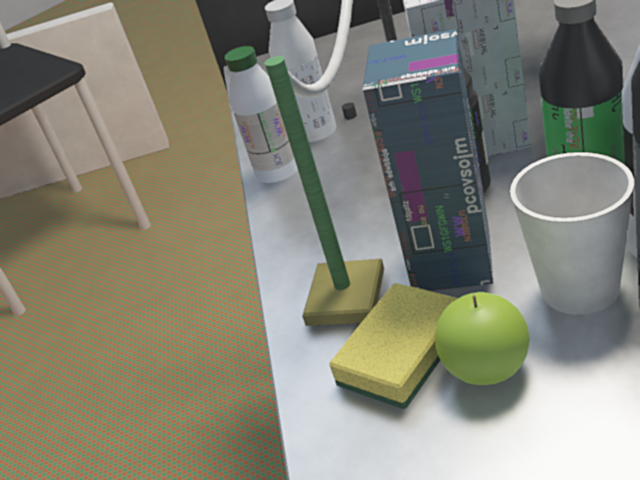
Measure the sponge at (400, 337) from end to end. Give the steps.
Actual size ~ 9.9 cm
Endpoints: (361, 394), (433, 292)
Size in the image = sqrt((433 - 361)**2 + (394 - 292)**2) = 125 px
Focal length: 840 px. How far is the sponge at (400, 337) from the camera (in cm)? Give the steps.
Distance = focal length * actual size / size in the image = 840 * 9.9 / 125 = 66.5 cm
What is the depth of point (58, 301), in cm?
202.4
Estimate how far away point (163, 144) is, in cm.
251.6
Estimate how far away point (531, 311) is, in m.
0.647
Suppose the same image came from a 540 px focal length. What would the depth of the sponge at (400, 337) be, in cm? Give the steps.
Distance = focal length * actual size / size in the image = 540 * 9.9 / 125 = 42.8 cm
